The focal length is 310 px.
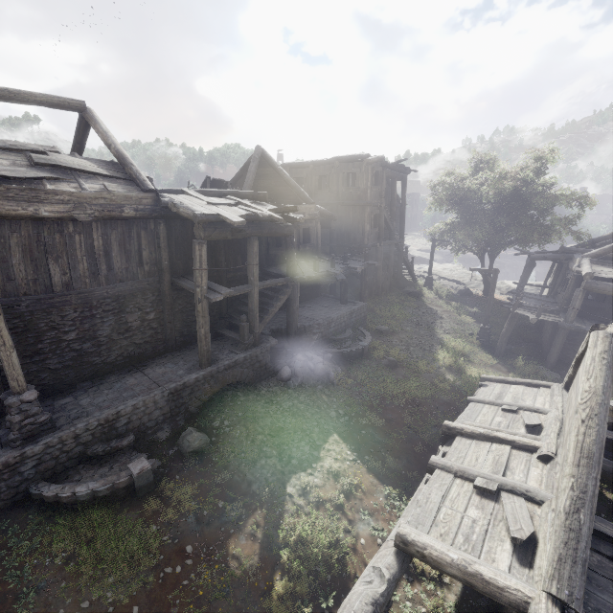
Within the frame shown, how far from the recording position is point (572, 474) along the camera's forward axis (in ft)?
16.9

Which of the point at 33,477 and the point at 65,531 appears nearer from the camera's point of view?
the point at 65,531

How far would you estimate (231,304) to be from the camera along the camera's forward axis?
1410 cm

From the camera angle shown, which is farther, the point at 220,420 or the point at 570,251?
the point at 570,251

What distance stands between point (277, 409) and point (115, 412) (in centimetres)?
513

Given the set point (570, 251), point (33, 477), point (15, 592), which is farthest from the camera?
point (570, 251)

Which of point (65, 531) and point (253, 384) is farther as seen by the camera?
point (253, 384)

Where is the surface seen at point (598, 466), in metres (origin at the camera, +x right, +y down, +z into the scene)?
(4.89, 2.69, 5.14)

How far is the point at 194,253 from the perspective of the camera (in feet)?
32.5

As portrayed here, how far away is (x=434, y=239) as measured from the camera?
28625mm

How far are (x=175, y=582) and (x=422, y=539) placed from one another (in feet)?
16.7

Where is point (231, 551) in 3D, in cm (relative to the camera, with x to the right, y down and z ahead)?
(-172, 560, 702)

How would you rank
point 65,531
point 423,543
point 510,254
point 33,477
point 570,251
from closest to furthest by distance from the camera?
point 423,543 → point 65,531 → point 33,477 → point 570,251 → point 510,254

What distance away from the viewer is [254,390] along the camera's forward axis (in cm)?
1201

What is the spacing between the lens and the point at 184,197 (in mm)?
10922

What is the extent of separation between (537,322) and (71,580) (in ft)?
92.4

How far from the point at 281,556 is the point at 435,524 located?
3656 millimetres

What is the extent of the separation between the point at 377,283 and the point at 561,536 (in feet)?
64.6

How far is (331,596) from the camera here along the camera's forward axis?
6.47 meters

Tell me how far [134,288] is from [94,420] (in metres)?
4.43

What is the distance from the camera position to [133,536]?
6492mm

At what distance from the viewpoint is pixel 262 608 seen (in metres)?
6.20

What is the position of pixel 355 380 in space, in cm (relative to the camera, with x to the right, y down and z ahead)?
(221, 332, 1372)
